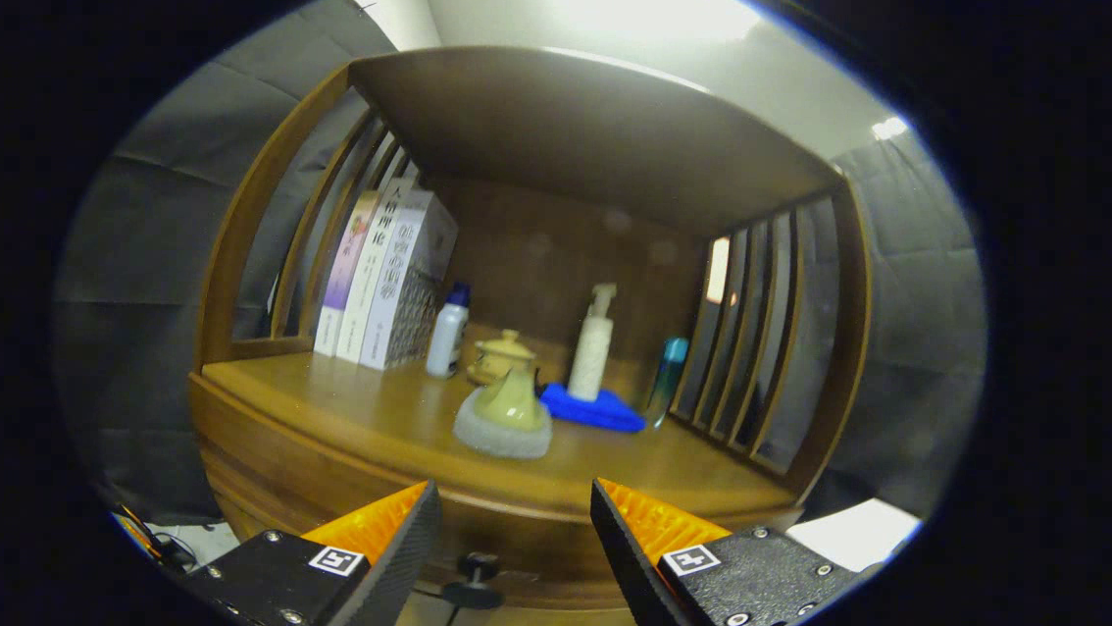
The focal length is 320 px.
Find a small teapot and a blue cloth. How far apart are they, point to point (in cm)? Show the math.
Small teapot: pixel (503, 354), depth: about 39.2 cm
Blue cloth: pixel (604, 413), depth: about 35.6 cm
Difference across the image: about 14.1 cm
Depth difference = 39.2 - 35.6 = 3.6 cm
Distance = sqrt(difference across the image^2 + depth difference^2) = sqrt(14.1^2 + 3.6^2) = 14.6 cm
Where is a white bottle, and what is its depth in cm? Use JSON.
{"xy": [451, 320], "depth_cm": 38.9}
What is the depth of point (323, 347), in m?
0.35
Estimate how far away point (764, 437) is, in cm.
26.8
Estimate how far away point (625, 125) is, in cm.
24.5
